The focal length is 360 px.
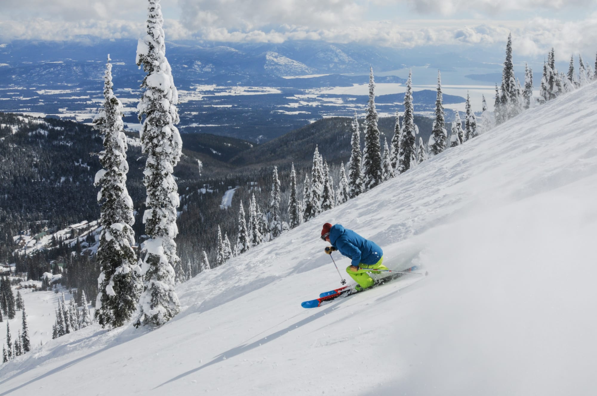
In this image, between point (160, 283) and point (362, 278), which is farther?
point (160, 283)

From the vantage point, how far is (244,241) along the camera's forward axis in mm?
57438

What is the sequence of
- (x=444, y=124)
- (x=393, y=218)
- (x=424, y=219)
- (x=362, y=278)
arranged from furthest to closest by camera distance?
(x=444, y=124)
(x=393, y=218)
(x=424, y=219)
(x=362, y=278)

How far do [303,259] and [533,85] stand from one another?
79.7 metres

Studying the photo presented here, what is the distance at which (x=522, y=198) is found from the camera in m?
9.84

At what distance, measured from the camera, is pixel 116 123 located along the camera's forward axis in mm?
20078

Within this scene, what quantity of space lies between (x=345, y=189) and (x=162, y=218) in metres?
37.1

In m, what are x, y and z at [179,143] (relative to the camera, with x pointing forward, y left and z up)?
(17.75, 5.88, 2.70)

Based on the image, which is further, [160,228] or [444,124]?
[444,124]

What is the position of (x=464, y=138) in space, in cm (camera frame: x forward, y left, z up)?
(5759, -2672, 953)

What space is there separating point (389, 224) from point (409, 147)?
3474 centimetres

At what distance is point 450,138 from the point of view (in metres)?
52.6

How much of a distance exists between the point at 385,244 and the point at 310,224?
40.6 feet

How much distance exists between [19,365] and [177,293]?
8.63m

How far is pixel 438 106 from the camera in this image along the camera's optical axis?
156ft

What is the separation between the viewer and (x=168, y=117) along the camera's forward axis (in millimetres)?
17109

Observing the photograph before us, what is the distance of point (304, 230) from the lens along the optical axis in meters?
23.3

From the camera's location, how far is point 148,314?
54.4 ft

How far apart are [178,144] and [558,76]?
72.7 meters

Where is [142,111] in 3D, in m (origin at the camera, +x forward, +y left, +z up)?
(17.14, 7.47, 4.14)

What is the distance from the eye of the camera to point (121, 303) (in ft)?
68.9

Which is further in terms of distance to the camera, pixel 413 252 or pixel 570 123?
pixel 570 123

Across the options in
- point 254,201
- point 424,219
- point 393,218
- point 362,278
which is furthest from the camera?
point 254,201
